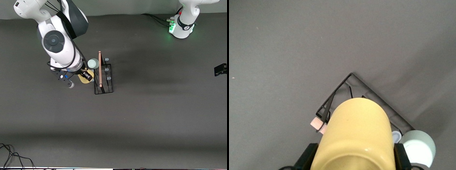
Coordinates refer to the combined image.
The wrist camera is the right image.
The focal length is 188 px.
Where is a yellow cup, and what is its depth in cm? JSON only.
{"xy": [354, 155], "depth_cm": 12.6}
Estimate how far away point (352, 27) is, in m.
0.407
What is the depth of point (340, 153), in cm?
12.7
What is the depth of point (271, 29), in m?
0.399
